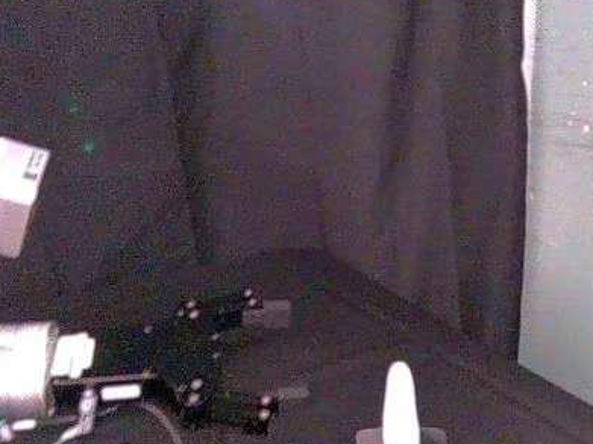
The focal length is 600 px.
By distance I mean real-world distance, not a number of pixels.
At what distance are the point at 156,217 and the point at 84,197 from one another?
0.309 ft

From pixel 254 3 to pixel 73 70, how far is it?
233mm

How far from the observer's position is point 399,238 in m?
0.907

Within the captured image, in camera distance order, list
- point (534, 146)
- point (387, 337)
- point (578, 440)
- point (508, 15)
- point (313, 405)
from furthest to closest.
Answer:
point (534, 146), point (508, 15), point (387, 337), point (313, 405), point (578, 440)

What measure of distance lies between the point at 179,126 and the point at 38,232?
219 mm

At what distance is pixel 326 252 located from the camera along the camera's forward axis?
88.6 centimetres

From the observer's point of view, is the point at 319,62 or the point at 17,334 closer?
the point at 17,334

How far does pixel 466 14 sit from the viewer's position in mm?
798

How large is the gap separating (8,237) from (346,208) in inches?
25.15

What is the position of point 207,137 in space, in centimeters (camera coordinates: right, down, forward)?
(-11.7, -11.3, 81.2)

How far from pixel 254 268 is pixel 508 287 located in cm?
38.4

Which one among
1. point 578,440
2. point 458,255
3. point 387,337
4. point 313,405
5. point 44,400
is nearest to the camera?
point 44,400

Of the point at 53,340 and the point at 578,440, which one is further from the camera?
the point at 578,440

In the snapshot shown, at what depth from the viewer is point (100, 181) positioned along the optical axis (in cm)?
78.2

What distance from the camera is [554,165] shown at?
2.693ft

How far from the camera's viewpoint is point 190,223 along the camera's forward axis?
84.6 centimetres

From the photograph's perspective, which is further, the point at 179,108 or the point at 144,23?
the point at 179,108

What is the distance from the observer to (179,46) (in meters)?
0.761

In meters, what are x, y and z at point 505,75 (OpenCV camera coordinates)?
(0.292, -0.206, 0.808)

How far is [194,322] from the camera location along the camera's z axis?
0.415 m

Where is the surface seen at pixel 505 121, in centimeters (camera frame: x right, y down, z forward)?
(29.7, -14.2, 82.2)

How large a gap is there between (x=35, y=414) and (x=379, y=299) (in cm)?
43.5

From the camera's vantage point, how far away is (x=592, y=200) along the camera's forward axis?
774 millimetres
